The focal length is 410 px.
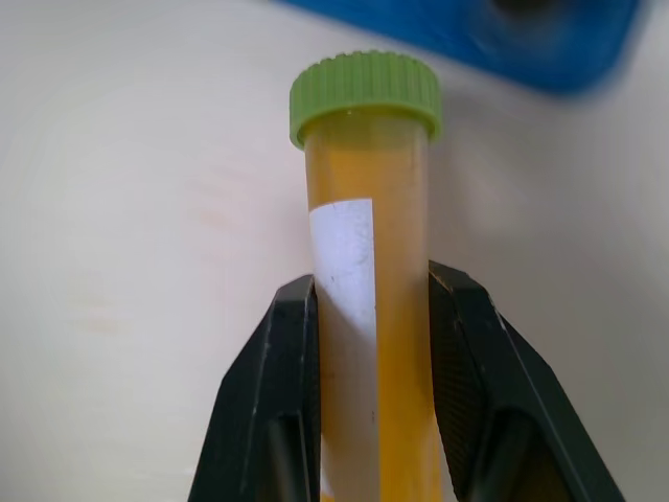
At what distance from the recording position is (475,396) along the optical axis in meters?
0.062

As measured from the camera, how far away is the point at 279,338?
70 mm

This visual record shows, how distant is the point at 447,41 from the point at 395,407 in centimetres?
11.6

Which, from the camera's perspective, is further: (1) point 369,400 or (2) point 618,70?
(2) point 618,70

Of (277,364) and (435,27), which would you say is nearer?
(277,364)

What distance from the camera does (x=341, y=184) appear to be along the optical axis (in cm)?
8.2

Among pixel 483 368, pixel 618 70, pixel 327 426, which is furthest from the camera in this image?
pixel 618 70

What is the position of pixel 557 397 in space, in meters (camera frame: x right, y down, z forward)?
(0.034, 0.021, 0.061)

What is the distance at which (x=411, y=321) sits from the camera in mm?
81

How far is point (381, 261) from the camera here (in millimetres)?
79

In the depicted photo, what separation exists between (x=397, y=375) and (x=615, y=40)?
0.432ft

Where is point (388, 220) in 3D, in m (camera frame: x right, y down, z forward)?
(0.011, -0.006, 0.080)

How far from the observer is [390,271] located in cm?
8.0

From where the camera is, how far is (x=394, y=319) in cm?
8.0

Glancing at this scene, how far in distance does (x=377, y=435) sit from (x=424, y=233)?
0.134 feet

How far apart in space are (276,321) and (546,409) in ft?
0.143

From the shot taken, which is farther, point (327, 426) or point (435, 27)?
point (435, 27)

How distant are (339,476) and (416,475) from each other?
1.6 centimetres

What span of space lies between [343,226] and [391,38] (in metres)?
0.090

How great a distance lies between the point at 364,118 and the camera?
0.264ft

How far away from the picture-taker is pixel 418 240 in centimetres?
8.4

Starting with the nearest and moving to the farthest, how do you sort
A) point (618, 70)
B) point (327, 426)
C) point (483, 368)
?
1. point (483, 368)
2. point (327, 426)
3. point (618, 70)

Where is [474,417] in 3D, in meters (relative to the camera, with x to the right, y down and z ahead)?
(0.022, 0.025, 0.063)
